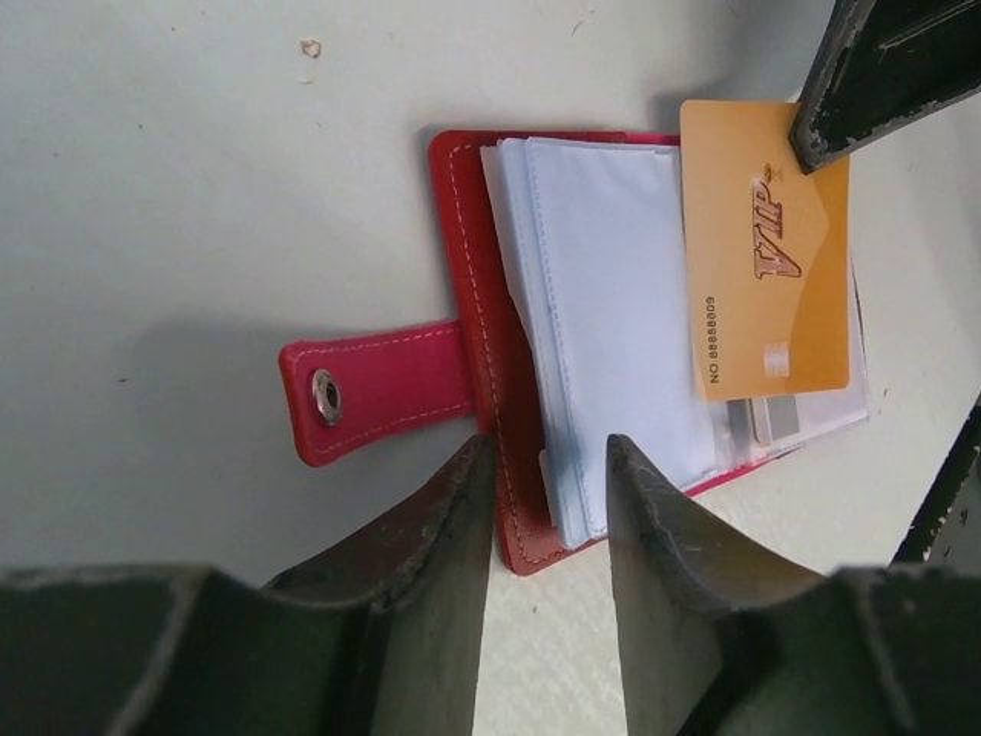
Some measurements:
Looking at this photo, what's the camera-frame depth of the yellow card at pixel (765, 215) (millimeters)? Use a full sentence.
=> The camera sees the yellow card at pixel (765, 215) at a depth of 191 millimeters.
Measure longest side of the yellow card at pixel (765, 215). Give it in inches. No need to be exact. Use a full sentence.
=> The span of the yellow card at pixel (765, 215) along its longest direction is 3 inches.
